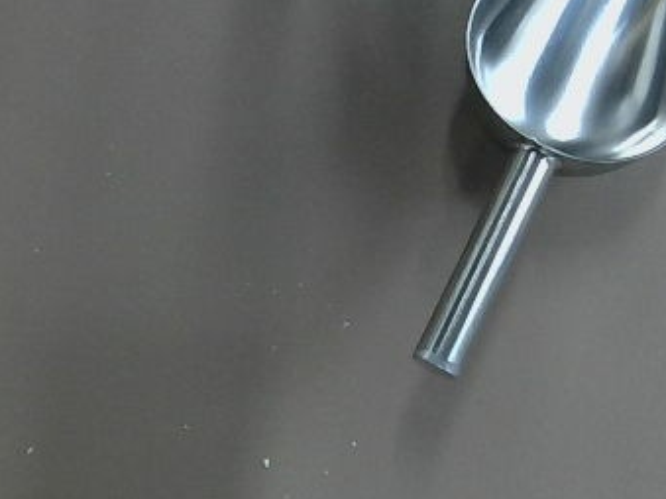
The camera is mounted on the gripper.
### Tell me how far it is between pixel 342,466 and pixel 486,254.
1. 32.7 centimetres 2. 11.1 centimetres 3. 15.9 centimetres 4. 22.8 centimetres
2

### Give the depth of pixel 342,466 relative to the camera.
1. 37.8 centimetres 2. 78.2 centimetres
1

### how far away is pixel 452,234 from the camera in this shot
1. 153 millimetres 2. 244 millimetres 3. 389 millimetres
3

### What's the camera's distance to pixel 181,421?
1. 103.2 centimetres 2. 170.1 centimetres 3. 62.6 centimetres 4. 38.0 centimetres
4

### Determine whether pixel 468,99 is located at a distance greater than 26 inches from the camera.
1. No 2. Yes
1

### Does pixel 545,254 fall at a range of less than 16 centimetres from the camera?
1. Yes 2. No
2

